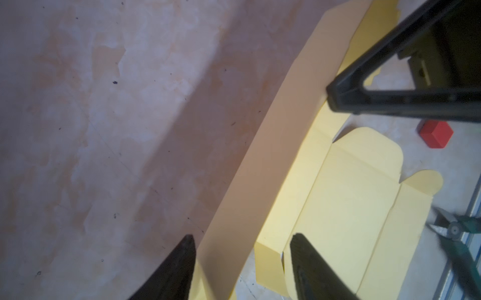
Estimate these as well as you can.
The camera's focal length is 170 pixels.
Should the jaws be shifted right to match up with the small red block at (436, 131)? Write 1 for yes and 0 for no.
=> 1
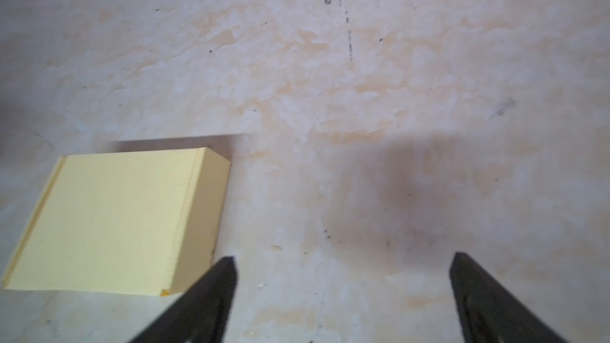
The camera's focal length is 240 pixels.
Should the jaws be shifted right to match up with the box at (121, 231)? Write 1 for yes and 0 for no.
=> 0
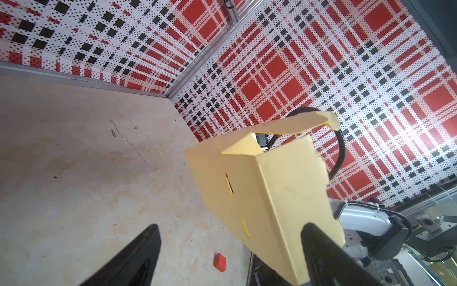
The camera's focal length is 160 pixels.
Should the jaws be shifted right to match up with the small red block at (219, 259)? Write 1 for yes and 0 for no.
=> 0
